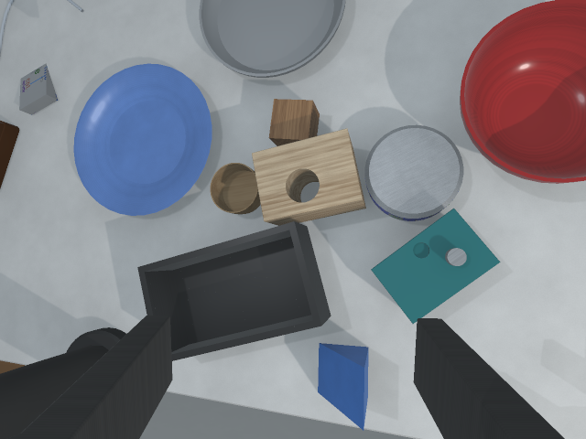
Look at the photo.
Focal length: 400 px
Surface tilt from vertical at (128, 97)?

about 66°

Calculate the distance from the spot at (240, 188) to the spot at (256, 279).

about 10 cm

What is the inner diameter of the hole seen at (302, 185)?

about 3 cm

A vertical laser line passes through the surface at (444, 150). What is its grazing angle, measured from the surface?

about 90°

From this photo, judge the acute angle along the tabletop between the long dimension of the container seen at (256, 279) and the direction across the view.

about 15°

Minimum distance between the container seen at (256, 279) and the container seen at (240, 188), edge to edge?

about 3 cm

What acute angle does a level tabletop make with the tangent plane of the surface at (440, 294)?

about 0°

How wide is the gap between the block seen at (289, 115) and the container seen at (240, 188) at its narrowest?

about 3 cm

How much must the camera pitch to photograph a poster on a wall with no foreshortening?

about 76°

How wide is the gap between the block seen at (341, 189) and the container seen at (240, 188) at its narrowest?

about 1 cm

